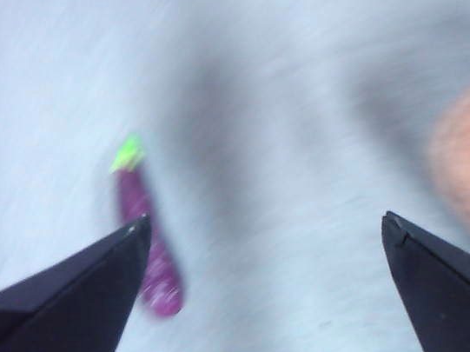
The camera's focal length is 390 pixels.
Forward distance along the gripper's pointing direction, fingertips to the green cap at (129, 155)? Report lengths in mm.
270 millimetres in the pointing direction.
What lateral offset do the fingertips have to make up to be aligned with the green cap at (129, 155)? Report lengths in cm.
14.5 centimetres left to line up with the green cap at (129, 155).
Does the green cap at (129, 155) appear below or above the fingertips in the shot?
In the shot, the green cap at (129, 155) is above the fingertips.
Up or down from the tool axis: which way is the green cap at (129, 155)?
In gripper coordinates, the vertical direction toward the green cap at (129, 155) is down.
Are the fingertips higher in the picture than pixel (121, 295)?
Yes.
